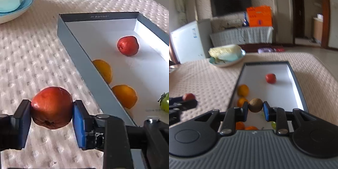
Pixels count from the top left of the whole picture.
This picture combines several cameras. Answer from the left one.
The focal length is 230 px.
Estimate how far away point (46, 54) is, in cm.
36.2
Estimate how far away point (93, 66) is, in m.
0.274
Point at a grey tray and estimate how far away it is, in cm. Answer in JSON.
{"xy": [74, 44], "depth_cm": 32.6}
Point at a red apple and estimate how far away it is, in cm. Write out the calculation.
Position in the image: (51, 110)
Edge pixels: (51, 86), (51, 129)
Size in pixels = 129 − 86 = 43 px
True size ≈ 2.8 cm
Depth = focal length × true size / size in pixels = 230 × 2.8 / 43 = 15.0 cm
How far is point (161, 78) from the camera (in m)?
0.327
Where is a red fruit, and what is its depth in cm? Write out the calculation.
Position in the image: (128, 44)
Edge pixels: (125, 36), (130, 56)
Size in pixels = √((130 − 125)² + (56 − 36)²) = 21 px
True size ≈ 3.4 cm
Depth = focal length × true size / size in pixels = 230 × 3.4 / 21 = 37.2 cm
